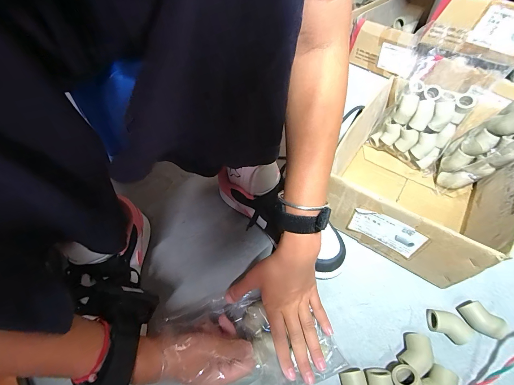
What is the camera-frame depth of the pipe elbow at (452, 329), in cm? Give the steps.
Edge pixels: (426, 311), (472, 337)
Real span across the view ≈ 7.0 cm
Span in the image = sqrt((472 - 426)^2 + (337 - 311)^2) = 53 px
Focal length ≈ 260 px
Distance = focal length * real span / span in the image = 260 * 7.0 / 53 = 34.3 cm
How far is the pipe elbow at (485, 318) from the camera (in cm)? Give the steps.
Edge pixels: (460, 304), (504, 336)
Real span across the view ≈ 7.3 cm
Span in the image = sqrt((504 - 460)^2 + (336 - 304)^2) = 54 px
Distance = focal length * real span / span in the image = 260 * 7.3 / 54 = 35.1 cm
